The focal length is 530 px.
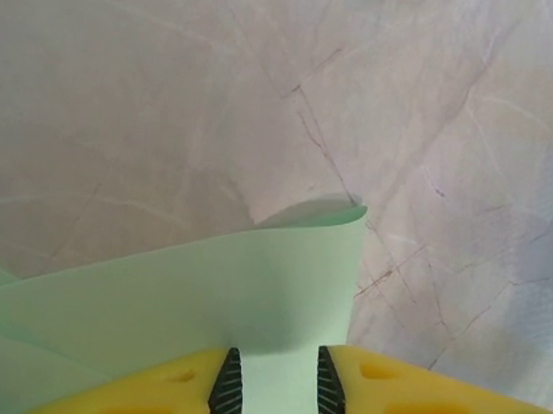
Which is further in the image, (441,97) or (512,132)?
(512,132)

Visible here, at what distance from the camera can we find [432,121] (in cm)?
11.4

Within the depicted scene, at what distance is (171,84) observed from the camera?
0.220 ft

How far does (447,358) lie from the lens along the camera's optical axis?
16.9cm

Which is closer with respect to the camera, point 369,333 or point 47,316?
point 47,316

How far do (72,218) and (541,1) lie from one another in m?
0.127

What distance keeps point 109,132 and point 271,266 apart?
1.58 inches

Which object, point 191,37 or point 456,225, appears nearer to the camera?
point 191,37

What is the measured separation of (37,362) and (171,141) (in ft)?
0.109

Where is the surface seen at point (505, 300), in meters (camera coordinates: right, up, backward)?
(0.082, -0.033, -0.189)

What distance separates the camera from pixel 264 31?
2.92 inches

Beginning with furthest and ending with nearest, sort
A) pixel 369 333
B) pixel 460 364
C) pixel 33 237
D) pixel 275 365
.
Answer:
pixel 460 364 > pixel 369 333 > pixel 275 365 > pixel 33 237

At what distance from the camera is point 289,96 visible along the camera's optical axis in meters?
0.082

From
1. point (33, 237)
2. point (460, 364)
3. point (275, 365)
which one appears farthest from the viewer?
point (460, 364)

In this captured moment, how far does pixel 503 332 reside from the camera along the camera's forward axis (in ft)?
0.657

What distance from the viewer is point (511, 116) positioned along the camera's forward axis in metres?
0.141

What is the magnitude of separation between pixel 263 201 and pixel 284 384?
0.043 metres

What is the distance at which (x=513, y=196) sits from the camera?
0.161 meters

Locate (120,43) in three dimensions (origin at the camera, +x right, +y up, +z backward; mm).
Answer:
(-18, 19, -60)

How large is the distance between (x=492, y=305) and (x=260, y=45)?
143 millimetres

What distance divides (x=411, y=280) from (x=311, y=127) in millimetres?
62

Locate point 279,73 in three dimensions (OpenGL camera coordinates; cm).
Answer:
(0.0, 2.0, -7.9)

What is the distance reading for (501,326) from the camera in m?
0.197
